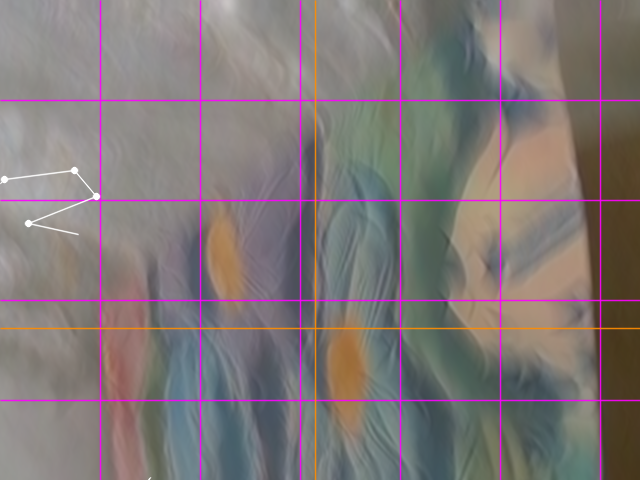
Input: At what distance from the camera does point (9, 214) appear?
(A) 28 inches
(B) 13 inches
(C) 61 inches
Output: (B) 13 inches
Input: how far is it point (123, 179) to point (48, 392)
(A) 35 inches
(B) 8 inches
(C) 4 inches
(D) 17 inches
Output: (C) 4 inches
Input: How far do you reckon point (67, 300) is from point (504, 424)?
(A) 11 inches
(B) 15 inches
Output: (A) 11 inches
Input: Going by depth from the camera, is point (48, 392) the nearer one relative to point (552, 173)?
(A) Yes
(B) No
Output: (B) No
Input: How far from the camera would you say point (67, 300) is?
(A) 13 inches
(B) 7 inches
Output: (A) 13 inches
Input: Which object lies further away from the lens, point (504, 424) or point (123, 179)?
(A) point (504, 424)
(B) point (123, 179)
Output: (B) point (123, 179)
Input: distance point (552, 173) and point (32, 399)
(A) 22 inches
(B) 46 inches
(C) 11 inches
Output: (C) 11 inches
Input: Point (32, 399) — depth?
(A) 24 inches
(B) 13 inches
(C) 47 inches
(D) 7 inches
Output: (B) 13 inches
